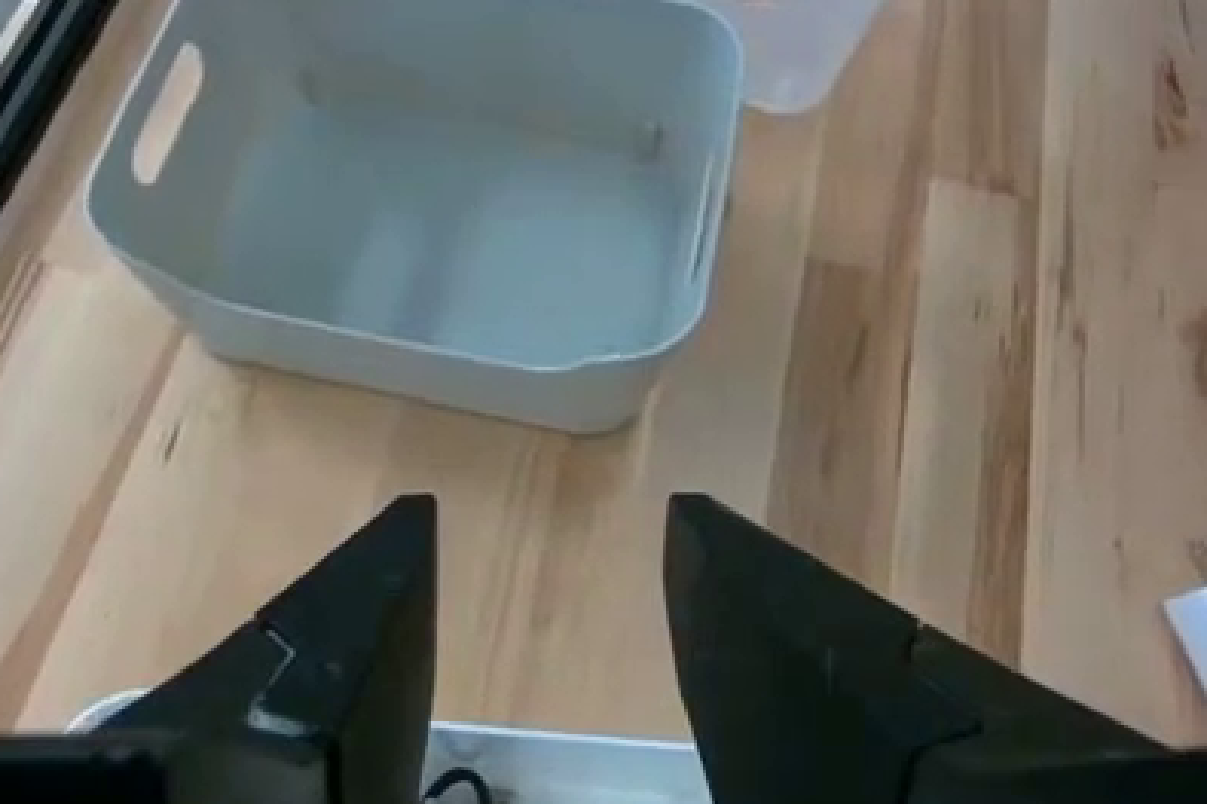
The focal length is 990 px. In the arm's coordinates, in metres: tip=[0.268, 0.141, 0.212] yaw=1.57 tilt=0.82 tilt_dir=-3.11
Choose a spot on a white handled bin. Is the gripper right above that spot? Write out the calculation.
White handled bin: pixel (417, 227)
Going straight down, the gripper lands at: (548, 754)
Error right in the image ~ -0.044 m
Error up in the image ~ 0.196 m
Image right, in the arm's axes = (cos(yaw), sin(yaw)) = (cos(1.57), sin(1.57)) = (0.001, 1.000)
Image up, in the arm's axes = (-sin(yaw), cos(yaw)) = (-1.000, 0.001)
Move = error right * image right + error up * image up = -0.044 * (0.001, 1.000) + 0.196 * (-1.000, 0.001) = (-0.196, -0.044) m
Target = tip + move = (0.268, 0.141) + (-0.196, -0.044) = (0.072, 0.097) m
Length of the move = sqrt((-0.196)**2 + (-0.044)**2) = 0.201 m
Lined up (within 0.02 m)? 0.201 >= 0.02, so no
